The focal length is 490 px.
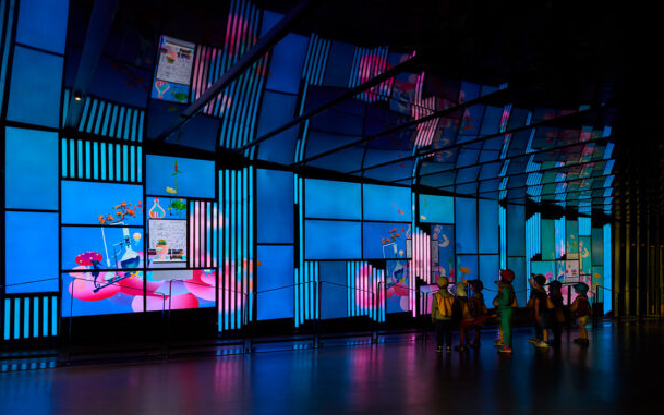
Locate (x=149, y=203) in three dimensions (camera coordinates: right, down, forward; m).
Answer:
(-3.63, -0.09, 9.76)

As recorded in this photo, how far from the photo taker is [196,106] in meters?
7.51

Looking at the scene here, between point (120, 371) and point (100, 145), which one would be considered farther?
point (100, 145)

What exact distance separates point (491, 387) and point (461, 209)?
9.65m

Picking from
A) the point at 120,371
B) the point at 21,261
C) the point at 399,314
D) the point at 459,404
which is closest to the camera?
the point at 459,404

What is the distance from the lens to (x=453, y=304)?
8.91 metres

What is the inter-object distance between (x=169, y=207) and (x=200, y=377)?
444 centimetres

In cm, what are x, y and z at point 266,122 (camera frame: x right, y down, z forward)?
(-141, -183, 1058)

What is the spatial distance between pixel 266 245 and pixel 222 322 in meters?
1.95

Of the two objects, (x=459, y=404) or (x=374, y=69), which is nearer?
(x=459, y=404)

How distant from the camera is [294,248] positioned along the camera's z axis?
1166cm

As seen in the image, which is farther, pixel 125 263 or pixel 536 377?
pixel 125 263

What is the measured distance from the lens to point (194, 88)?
30.0 ft

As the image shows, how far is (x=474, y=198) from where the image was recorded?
15687 millimetres

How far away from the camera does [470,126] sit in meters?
8.58

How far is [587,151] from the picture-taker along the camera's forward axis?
945 centimetres

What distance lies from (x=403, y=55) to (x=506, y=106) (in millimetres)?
1805

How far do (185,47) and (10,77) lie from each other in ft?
9.22

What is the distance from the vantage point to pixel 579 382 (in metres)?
6.52

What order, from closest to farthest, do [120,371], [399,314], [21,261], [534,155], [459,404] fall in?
[459,404] → [120,371] → [21,261] → [534,155] → [399,314]

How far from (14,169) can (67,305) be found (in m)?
2.54

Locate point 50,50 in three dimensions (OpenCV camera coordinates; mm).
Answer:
(-4561, -2546, 7902)

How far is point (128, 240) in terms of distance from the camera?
942 cm
